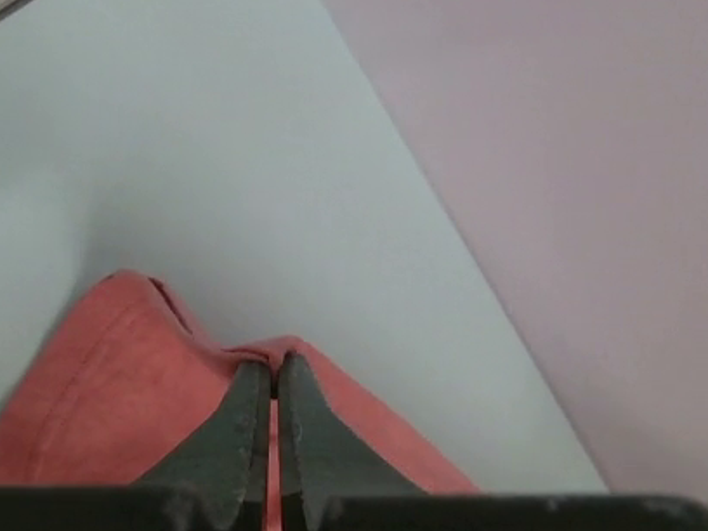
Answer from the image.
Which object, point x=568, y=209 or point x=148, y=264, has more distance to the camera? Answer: point x=568, y=209
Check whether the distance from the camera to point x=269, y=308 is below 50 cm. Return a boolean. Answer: true
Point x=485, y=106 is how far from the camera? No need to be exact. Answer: 35 cm
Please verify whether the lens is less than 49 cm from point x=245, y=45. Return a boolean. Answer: true
